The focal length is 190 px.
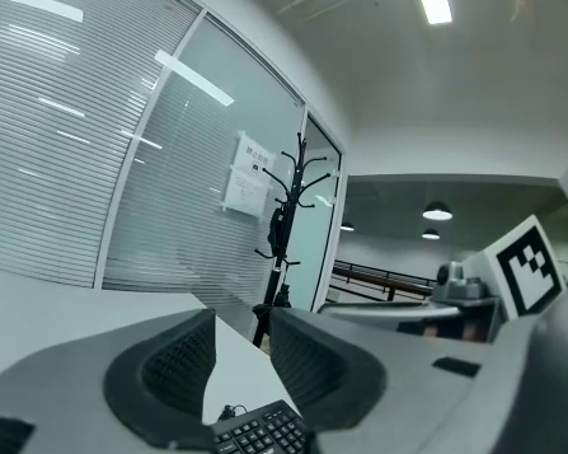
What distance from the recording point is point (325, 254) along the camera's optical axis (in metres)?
2.131

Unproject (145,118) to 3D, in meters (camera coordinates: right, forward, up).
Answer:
(-0.580, 0.606, 0.470)

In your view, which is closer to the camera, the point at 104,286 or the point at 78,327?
the point at 78,327

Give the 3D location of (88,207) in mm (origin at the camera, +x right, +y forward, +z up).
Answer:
(-739, 493, 61)

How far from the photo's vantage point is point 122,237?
0.623m

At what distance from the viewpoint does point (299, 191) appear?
3.469 feet

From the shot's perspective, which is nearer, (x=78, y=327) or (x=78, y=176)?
(x=78, y=327)

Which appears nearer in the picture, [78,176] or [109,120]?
[78,176]

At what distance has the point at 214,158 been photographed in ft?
3.046

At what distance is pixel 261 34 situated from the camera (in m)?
1.066

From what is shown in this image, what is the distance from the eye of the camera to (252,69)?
1.049 m

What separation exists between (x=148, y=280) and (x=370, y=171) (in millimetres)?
2397

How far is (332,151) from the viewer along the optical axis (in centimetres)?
216.4

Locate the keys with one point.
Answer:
(258, 452)

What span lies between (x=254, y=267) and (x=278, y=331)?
1197 millimetres

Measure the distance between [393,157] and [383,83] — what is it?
50.89 inches

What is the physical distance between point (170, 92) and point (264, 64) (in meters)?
0.825

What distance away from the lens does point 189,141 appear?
0.808 metres
